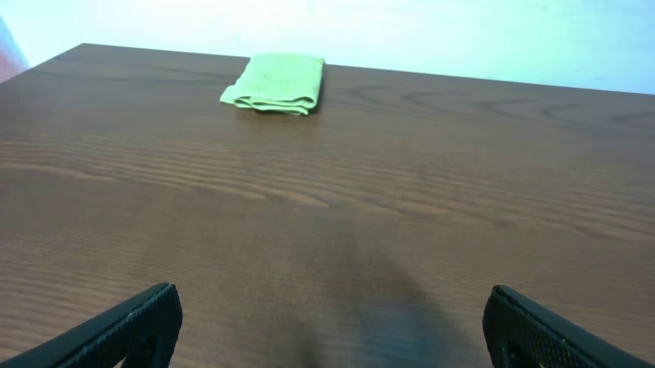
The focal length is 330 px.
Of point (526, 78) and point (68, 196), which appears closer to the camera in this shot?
point (68, 196)

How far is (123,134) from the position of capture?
1.326 ft

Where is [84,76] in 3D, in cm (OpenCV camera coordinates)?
(-38.7, -17.2, 51.8)

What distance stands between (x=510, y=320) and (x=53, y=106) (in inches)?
22.55

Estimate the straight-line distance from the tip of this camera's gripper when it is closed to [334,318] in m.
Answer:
0.161

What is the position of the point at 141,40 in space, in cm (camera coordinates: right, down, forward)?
(-36.0, -27.7, 63.0)

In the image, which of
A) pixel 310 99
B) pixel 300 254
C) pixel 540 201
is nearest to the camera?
pixel 300 254

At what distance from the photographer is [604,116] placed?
49.0cm

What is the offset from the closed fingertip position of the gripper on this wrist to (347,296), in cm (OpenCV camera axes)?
(1.4, 5.3, 16.1)

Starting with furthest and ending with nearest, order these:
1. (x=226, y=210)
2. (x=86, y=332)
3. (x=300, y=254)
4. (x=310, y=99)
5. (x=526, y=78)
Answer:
(x=526, y=78), (x=310, y=99), (x=226, y=210), (x=300, y=254), (x=86, y=332)

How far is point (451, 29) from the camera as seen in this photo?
55.1 cm

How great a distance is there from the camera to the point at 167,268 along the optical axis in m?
0.269

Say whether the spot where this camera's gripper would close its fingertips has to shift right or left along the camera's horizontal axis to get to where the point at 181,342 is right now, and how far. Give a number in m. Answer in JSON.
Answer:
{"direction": "left", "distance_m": 0.100}

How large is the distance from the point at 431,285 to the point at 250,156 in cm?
23.7

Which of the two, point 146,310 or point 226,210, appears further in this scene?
point 226,210

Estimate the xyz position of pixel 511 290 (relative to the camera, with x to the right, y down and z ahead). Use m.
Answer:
(0.048, 0.028, 0.087)

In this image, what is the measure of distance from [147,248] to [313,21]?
1.515 feet

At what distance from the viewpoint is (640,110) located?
50.8 centimetres

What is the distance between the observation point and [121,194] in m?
0.328

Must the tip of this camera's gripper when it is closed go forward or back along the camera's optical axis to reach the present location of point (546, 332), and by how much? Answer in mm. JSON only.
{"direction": "back", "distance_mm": 26}

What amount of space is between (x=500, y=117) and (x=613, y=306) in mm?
291

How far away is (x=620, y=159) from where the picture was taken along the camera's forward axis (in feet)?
1.338

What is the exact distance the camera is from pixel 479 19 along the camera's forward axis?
53.7 centimetres

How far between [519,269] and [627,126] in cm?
36.2

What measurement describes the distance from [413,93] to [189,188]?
36.1 cm

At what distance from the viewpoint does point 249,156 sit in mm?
382
